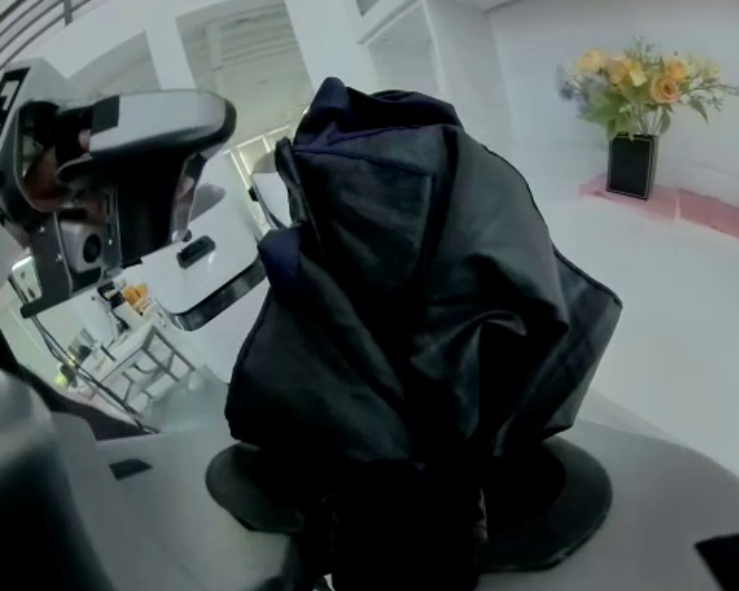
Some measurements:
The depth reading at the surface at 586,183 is 36.6 cm.
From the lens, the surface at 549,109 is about 38.1 cm away.
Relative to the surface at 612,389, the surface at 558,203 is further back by 23.5 cm.
